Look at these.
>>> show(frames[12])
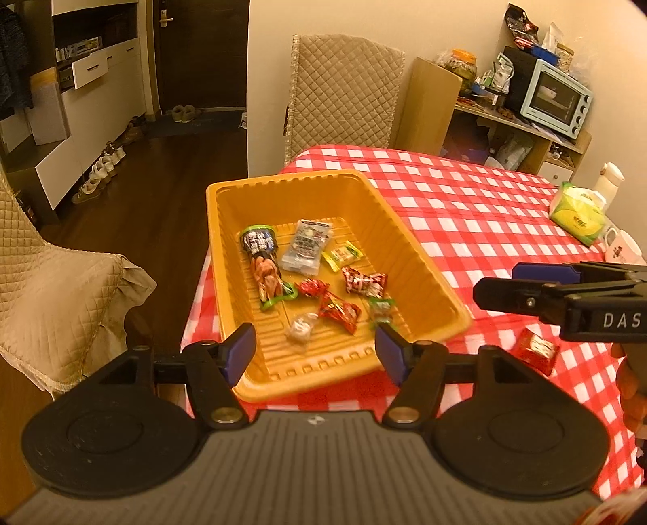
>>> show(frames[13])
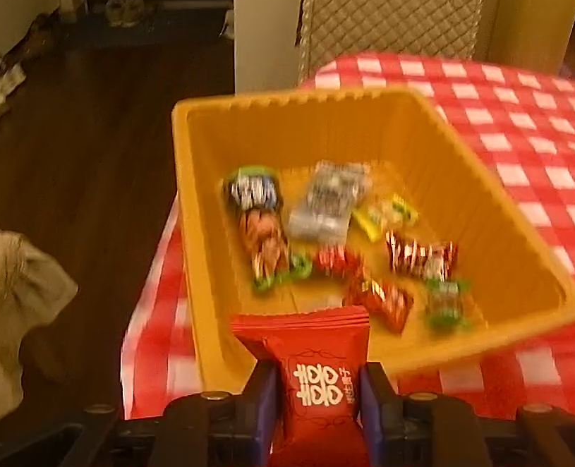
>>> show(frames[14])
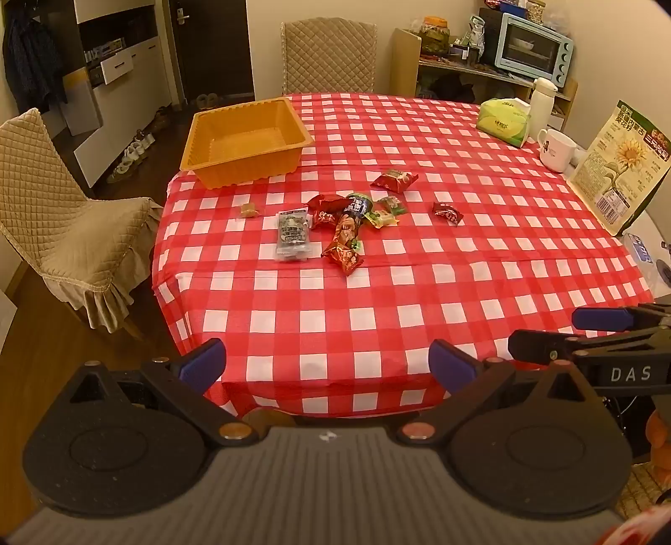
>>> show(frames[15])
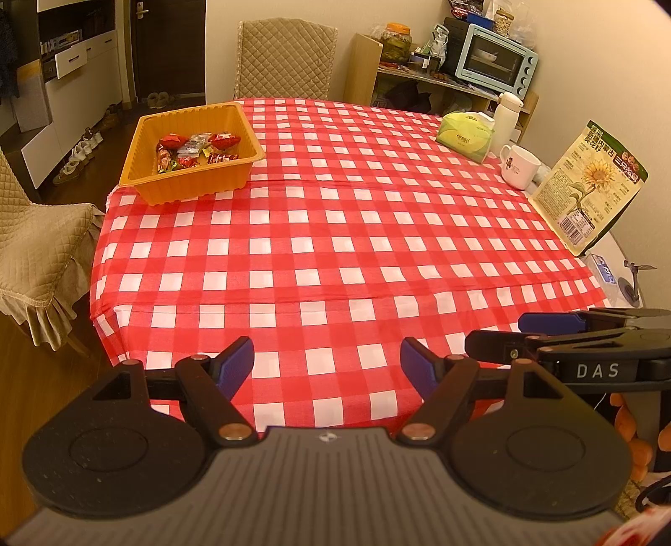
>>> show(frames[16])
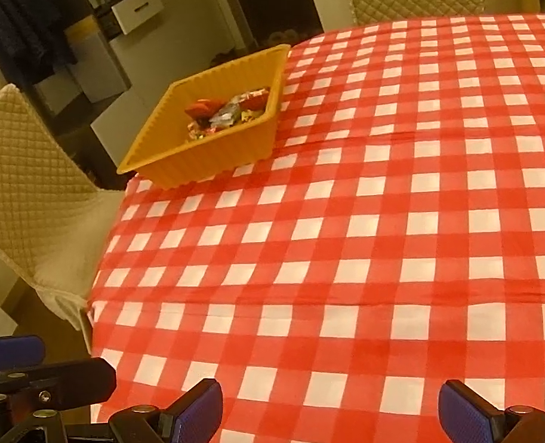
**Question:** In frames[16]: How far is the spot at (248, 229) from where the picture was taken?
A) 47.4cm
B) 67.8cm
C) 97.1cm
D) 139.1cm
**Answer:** A)

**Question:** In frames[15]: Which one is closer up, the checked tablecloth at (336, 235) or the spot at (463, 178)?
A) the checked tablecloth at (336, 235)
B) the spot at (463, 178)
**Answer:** A)

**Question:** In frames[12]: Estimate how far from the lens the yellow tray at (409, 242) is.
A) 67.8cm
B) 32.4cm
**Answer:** B)

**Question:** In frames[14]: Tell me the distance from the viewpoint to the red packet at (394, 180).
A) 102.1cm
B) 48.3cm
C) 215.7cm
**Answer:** B)

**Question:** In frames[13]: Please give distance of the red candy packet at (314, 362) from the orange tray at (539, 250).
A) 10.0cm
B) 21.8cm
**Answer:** B)

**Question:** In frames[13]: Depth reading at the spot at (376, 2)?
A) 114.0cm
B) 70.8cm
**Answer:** A)

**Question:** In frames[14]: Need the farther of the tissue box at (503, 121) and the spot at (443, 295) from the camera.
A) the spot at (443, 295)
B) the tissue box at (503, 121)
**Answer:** B)

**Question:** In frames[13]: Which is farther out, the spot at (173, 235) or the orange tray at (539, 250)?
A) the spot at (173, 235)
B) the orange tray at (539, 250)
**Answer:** A)

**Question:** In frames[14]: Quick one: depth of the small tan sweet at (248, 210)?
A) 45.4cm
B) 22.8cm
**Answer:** A)

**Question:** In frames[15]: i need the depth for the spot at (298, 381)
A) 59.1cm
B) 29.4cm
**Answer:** B)

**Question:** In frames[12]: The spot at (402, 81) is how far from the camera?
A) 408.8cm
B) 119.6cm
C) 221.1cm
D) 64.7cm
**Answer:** B)

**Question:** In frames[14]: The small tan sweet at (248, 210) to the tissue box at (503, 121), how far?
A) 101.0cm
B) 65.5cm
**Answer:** B)

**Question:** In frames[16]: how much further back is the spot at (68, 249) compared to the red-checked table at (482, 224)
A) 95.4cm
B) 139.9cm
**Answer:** A)

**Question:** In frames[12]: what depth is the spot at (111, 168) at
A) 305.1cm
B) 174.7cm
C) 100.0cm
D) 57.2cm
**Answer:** B)

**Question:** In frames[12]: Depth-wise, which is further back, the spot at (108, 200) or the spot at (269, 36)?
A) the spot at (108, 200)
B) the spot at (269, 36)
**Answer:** A)

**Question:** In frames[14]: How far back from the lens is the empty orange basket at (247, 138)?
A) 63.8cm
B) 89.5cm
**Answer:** A)

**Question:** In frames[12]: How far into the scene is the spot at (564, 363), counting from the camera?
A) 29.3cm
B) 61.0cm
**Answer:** A)

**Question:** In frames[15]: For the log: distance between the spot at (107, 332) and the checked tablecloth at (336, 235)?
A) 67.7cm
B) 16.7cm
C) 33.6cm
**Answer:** C)

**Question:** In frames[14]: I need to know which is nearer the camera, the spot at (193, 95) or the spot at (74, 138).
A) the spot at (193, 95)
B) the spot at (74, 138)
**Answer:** B)

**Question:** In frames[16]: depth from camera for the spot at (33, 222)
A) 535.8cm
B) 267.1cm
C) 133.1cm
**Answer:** C)

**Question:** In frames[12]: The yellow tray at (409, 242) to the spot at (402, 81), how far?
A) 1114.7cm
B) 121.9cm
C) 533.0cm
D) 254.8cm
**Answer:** B)

